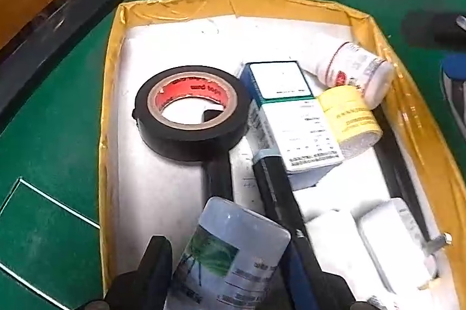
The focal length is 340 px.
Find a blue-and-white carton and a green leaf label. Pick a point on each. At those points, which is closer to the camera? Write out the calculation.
Blue-and-white carton: pixel (288, 115), depth ≈ 16.8 cm
Green leaf label: pixel (220, 286), depth ≈ 10.1 cm
Comparison: 10.1 < 16.8
Answer: green leaf label
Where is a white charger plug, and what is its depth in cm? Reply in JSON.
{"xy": [392, 245], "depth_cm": 15.1}
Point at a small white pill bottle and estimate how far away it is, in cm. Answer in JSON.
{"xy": [354, 68], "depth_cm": 19.8}
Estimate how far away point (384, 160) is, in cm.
20.5
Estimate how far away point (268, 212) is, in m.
0.145
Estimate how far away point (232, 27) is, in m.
0.212
